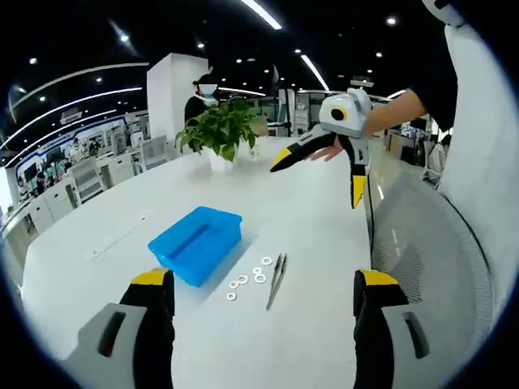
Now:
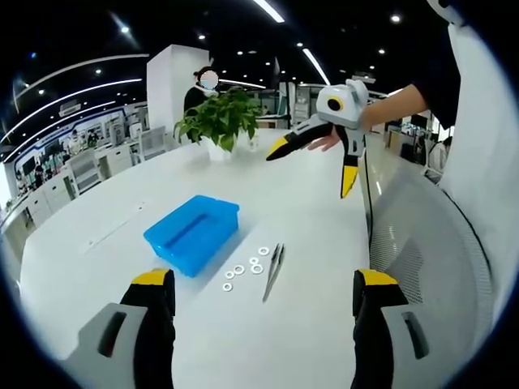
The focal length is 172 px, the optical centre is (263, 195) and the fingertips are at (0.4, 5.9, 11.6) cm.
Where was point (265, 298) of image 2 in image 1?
[269, 307]
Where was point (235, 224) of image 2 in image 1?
[238, 234]
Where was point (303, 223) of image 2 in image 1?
[305, 233]
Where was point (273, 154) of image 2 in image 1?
[277, 165]
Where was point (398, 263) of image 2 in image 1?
[399, 268]
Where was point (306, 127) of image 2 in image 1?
[310, 138]
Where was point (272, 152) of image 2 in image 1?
[275, 164]
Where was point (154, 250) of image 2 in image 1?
[158, 260]
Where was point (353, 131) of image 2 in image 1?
[357, 140]
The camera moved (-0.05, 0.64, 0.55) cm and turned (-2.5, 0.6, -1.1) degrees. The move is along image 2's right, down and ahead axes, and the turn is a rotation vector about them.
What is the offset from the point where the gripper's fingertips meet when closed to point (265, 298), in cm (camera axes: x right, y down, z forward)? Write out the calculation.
Same point in image 1: (269, 307)
Lens distortion: too large to triangulate
Depth by eye: about 21.3 cm
Right of the camera: about 0.4 cm
Down from the camera: about 14.8 cm
From the fingertips = (right, down, depth) - fingertips = (0.4, 14.8, 21.3) - (0.4, 5.9, 11.6) = (0.0, 8.9, 9.7) cm
Between the fingers? no
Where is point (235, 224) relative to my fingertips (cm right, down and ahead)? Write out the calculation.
Same point in image 1: (238, 234)
Lens distortion: small
Corrected for the turn = (238, 234) rotated by (2.5, -0.6, 1.1) degrees = (236, 226)
Parallax in y = 226 - 224 = 2 px, too small to triangulate
Depth by eye: about 34.2 cm
Right of the camera = (x - centre x) * depth / focal length = (235 - 263) * 34.2 / 172 = -5.6 cm
Down from the camera = (y - centre y) * depth / focal length = (224 - 195) * 34.2 / 172 = 5.8 cm
From the fingertips = (right, down, depth) - fingertips = (-5.6, 5.8, 34.2) - (0.4, 5.9, 11.6) = (-6.0, -0.1, 22.6) cm
Between the fingers? no
